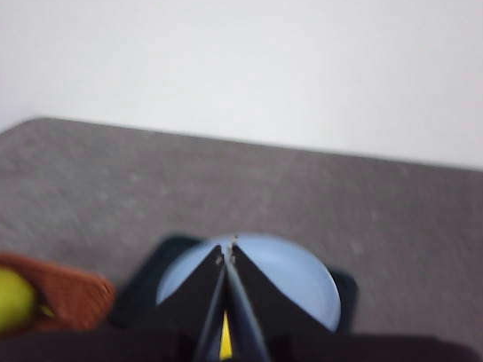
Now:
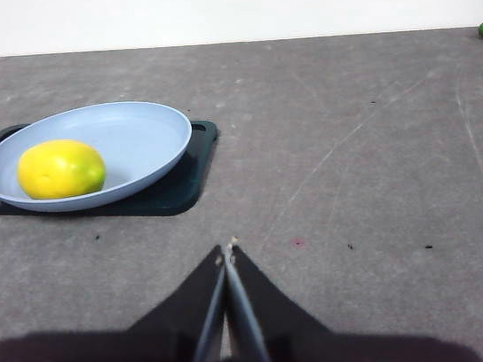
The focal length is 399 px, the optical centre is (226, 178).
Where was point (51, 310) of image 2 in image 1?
out of view
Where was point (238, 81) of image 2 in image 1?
[375, 217]
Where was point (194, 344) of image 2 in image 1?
on the gripper
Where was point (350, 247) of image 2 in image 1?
out of view
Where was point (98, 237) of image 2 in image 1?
out of view
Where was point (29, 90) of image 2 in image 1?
[181, 184]
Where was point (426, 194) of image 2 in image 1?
out of view
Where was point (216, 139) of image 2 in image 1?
[356, 299]
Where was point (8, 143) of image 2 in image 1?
[177, 271]
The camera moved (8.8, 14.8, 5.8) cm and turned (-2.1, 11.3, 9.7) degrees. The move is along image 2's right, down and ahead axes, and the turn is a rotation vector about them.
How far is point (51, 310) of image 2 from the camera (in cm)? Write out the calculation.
Match in image 1: out of view, so can't triangulate
Estimated depth ~ 26.7 cm
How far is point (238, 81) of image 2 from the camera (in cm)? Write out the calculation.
Match in image 1: (375, 217)
Lens distortion: small
Corrected for the turn = (375, 217) rotated by (2.1, -11.3, -9.7) degrees = (294, 183)
Shift in y = 183 - 81 = 102 px
Pixels from centre = 183 - 178 = 5 px
Depth = (focal length * move down - pixels from centre * move ahead) / shift = (399 * 14.8 - 5 * 5.8) / 102 = (5905.2 - 29) / 102 = 5876.2 / 102 = 57.6 cm
